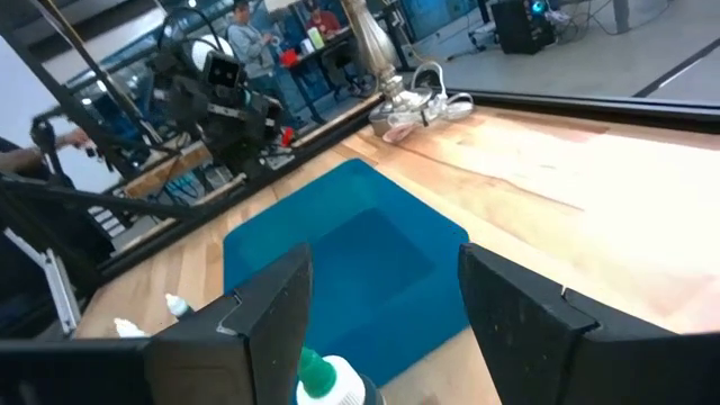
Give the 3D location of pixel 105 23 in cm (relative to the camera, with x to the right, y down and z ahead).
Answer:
(-287.2, -203.4, 412.0)

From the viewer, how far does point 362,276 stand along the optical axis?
35.8 cm

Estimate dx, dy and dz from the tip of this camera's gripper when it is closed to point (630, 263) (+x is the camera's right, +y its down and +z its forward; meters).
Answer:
(0.172, 0.023, 0.134)

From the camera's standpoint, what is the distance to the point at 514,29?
3294 mm

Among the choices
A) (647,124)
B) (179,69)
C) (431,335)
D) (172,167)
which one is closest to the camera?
(431,335)

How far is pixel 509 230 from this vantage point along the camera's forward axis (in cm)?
32.0

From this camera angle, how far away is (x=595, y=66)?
2481 millimetres

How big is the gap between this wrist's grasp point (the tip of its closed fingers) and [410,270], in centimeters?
23.1

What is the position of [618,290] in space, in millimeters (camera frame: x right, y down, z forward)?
(166, 57, 231)

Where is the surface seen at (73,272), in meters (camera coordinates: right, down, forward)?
(-0.511, 0.128, 0.653)

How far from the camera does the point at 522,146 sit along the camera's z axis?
0.424 m

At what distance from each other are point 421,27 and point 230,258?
4.923 m

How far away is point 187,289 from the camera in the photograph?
510 mm

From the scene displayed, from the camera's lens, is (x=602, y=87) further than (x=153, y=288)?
Yes

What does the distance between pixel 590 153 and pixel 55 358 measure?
0.418 metres

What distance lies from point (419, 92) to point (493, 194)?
34.3 centimetres

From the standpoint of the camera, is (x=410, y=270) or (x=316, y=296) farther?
(x=316, y=296)

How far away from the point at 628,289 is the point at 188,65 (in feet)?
1.932

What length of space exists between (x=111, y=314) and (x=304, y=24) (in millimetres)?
4445

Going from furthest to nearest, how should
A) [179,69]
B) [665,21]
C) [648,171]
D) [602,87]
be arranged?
1. [665,21]
2. [602,87]
3. [179,69]
4. [648,171]

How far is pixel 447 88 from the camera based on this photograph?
668mm

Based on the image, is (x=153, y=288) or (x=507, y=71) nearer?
(x=153, y=288)

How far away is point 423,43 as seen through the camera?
4.686 meters

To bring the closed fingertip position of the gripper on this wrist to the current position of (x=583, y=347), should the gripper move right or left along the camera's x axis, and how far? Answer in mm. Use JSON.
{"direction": "right", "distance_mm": 25}

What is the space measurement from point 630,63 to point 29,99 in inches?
165.53

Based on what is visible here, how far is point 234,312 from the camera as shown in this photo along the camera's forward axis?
6.6 centimetres

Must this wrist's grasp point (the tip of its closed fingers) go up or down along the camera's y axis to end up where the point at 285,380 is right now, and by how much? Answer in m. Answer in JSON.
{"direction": "down", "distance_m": 0.020}
